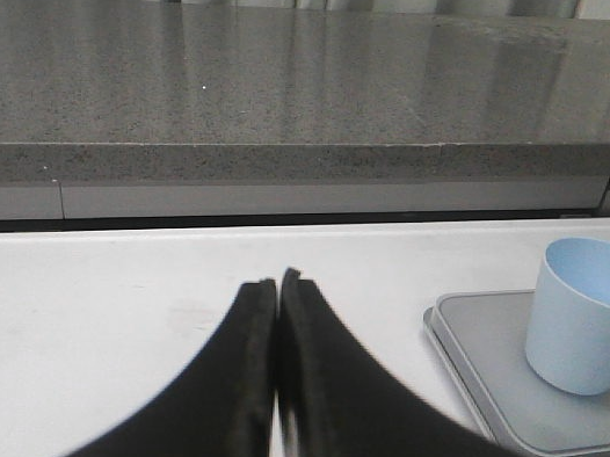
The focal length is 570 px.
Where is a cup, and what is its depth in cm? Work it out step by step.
Pixel: (586, 334)
Endpoints: (576, 393), (604, 242)
Span in the image = √((604 - 576)² + (393 - 242)²) = 154 px
Physical span ≈ 10.1 cm
Depth = focal length × physical span / span in the image = 570 × 10.1 / 154 = 37.4 cm
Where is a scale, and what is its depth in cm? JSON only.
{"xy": [586, 441], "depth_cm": 34.5}
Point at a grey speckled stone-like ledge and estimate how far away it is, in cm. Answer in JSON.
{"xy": [29, 89], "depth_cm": 62.4}
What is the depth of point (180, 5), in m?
1.070
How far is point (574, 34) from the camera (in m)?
1.068
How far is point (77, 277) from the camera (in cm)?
50.1
